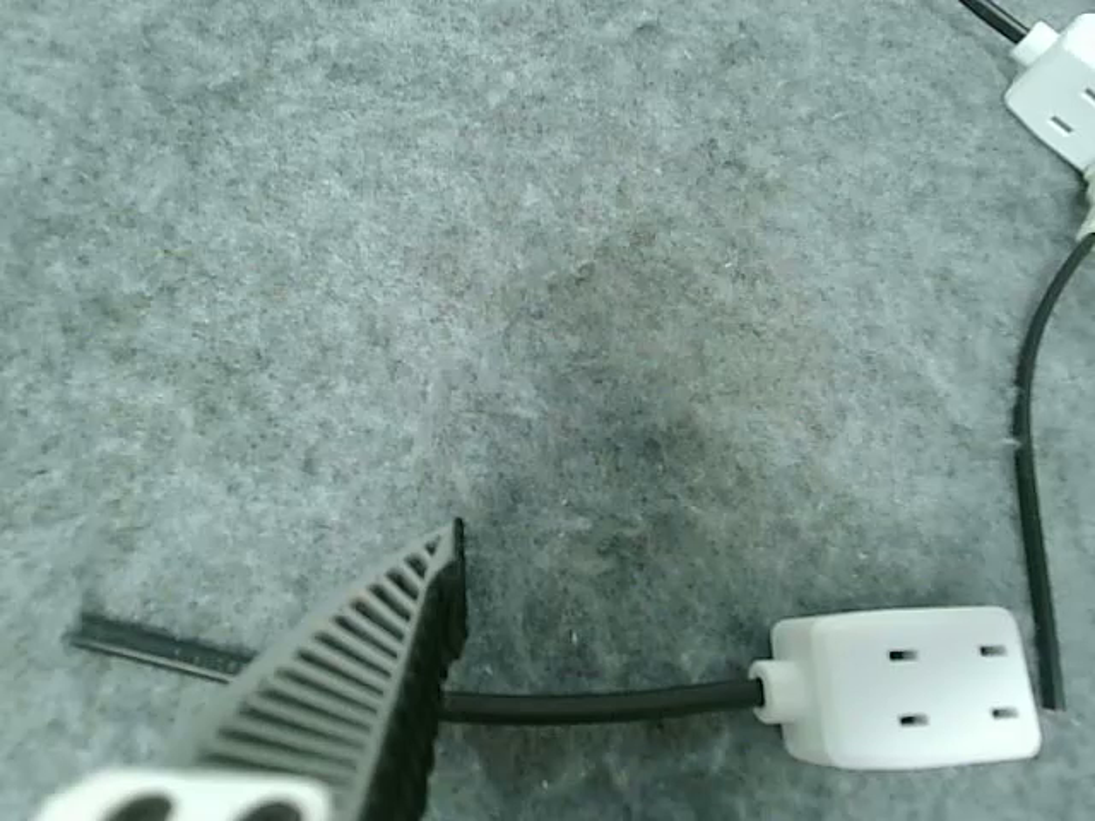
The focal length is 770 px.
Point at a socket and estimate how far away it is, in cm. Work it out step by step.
Location: (904, 686)
Edge pixels: (766, 701), (1028, 678)
Size in pixels = √((1028 - 766)² + (701 - 678)²) = 263 px
Physical size ≈ 5.6 cm
Distance = focal length × physical size / size in pixels = 770 × 5.6 / 263 = 16.4 cm
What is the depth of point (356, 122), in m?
0.181
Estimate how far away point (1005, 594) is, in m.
0.185
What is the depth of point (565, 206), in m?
0.188
